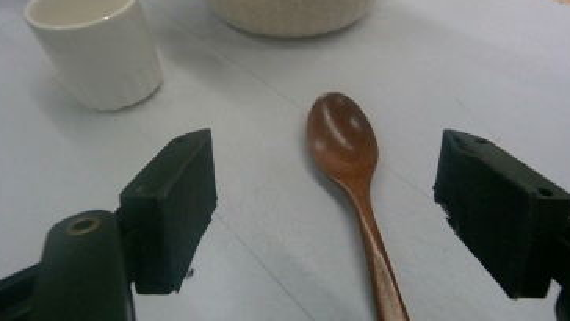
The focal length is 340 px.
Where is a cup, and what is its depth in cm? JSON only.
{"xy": [80, 35], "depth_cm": 19.1}
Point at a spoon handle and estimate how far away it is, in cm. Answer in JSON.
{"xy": [379, 262], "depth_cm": 16.3}
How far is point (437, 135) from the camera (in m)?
0.224
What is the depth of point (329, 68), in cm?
27.2
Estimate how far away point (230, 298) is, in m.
0.158
